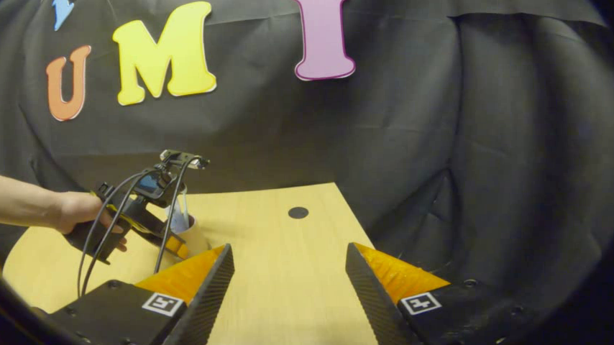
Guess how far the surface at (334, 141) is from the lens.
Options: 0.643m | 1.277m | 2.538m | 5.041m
0.643m
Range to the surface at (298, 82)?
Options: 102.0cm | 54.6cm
54.6cm
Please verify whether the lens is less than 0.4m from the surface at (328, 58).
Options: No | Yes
No
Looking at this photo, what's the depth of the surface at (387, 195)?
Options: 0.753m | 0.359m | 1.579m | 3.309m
0.753m
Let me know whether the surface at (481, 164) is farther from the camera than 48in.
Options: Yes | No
No
